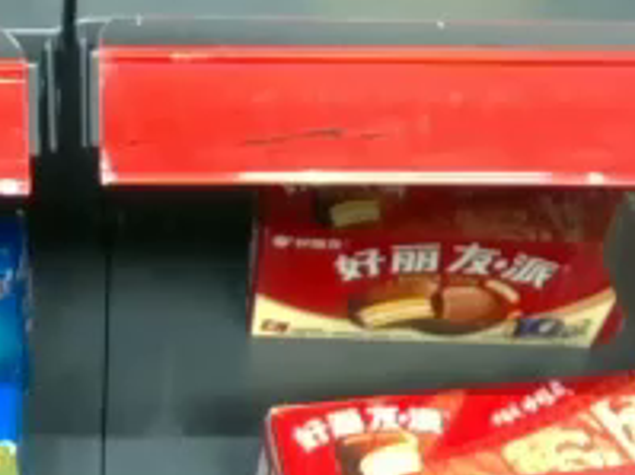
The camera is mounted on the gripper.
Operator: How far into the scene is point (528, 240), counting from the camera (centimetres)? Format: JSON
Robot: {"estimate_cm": 63.7}
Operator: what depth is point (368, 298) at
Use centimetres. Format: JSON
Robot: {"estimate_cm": 66.7}
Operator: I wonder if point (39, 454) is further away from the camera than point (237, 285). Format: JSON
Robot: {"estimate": false}
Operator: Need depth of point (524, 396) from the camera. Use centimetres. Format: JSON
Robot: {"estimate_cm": 56.0}
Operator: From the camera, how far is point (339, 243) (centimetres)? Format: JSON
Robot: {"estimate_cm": 63.0}
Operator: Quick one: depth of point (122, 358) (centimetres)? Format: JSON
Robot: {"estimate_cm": 66.0}
